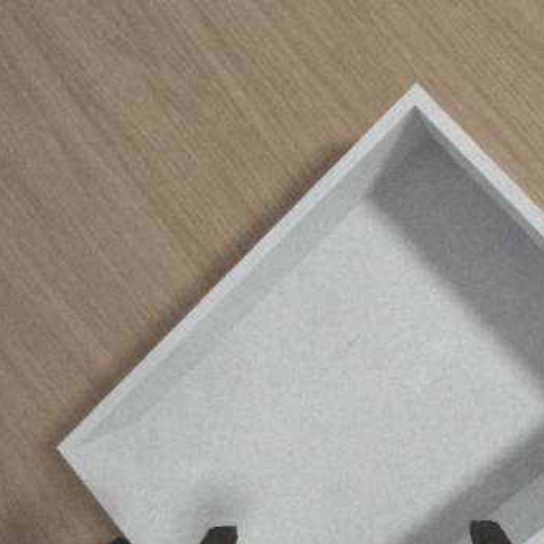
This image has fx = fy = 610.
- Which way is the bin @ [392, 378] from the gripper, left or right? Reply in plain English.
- For alignment with the bin @ [392, 378], the direction of travel is right.
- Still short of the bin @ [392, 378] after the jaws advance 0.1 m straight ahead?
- Yes
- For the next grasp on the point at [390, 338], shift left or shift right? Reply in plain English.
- To bring the tool in line with the point at [390, 338], nudge it right.
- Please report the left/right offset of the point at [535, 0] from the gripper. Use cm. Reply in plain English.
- Taken left-right from the claw, the point at [535, 0] is located 8.6 cm right.
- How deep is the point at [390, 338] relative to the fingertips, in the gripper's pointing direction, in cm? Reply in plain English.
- For the fingertips to be even with the point at [390, 338], the arm must advance 14.7 cm.
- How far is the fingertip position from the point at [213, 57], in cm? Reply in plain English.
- The separation between the fingertips and the point at [213, 57] measures 25.5 cm.
